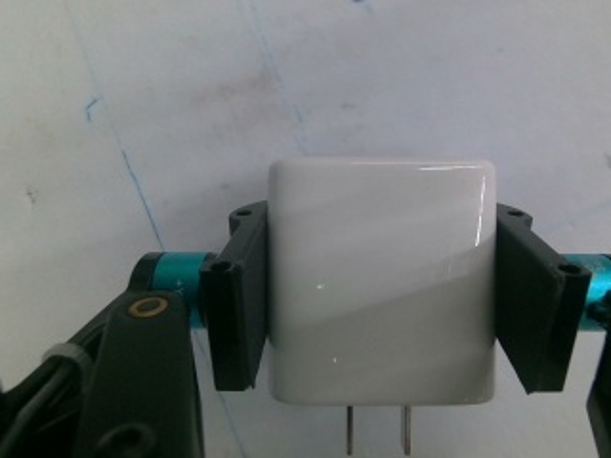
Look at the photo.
Prompt: will need to grip the white USB charger block, how wide is it
A rough figure will do. Say it as you would aloud.
Response: forty-six millimetres

Prompt: Looking at this photo, what's the depth of the white USB charger block? A rough figure will do. Say it as you would aloud.
Response: eighty-five millimetres

